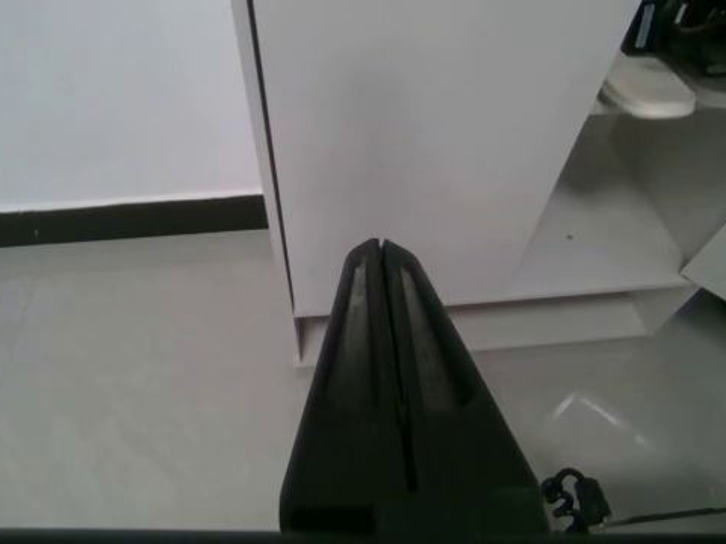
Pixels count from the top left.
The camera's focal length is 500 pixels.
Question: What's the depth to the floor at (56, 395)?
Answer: 57.9 centimeters.

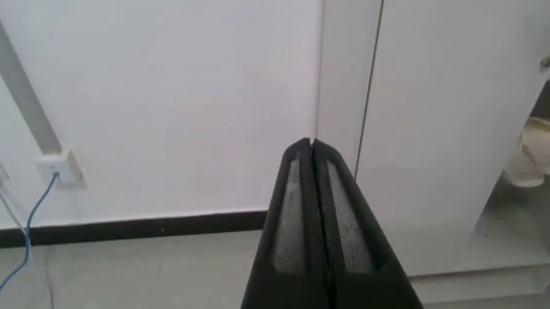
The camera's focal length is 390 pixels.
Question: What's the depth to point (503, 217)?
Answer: 83.9 centimeters.

